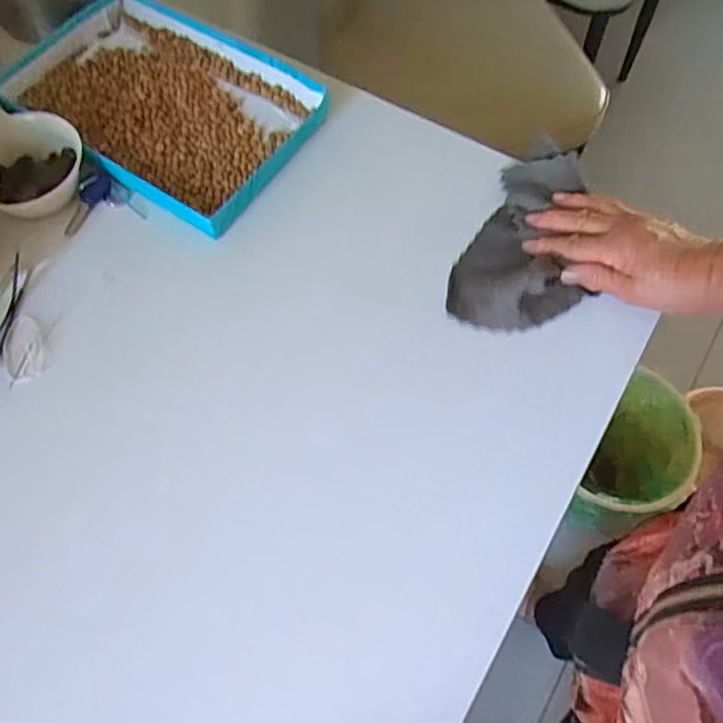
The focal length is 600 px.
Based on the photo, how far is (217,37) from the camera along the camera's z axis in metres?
0.594

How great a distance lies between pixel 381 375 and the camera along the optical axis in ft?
2.031

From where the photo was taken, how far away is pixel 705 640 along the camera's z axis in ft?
0.615

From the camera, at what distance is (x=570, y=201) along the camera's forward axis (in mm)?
541

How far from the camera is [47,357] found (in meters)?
0.493

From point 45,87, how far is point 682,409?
0.951m

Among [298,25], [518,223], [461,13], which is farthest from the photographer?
[298,25]

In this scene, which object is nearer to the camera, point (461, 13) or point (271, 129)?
point (271, 129)

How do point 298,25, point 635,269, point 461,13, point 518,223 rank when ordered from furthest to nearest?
point 298,25 → point 461,13 → point 518,223 → point 635,269

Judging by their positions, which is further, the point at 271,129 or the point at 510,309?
the point at 271,129

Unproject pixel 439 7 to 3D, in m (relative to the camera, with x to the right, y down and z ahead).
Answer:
(0.130, -0.587, 0.990)

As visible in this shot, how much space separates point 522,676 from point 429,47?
1.122 meters

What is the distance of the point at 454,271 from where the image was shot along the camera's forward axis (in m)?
0.525

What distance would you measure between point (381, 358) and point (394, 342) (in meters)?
0.022

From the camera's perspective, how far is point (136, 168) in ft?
1.798

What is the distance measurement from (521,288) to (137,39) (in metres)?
0.463

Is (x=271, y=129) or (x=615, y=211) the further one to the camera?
(x=271, y=129)

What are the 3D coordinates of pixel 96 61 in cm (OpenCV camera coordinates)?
(-26.7, -30.2, 59.1)

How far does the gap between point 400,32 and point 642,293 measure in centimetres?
76.3

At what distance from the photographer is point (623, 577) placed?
37.4cm

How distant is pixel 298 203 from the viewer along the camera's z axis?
566 mm

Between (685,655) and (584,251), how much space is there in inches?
14.68

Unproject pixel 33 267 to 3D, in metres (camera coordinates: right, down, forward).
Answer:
(-0.286, -0.082, 0.513)
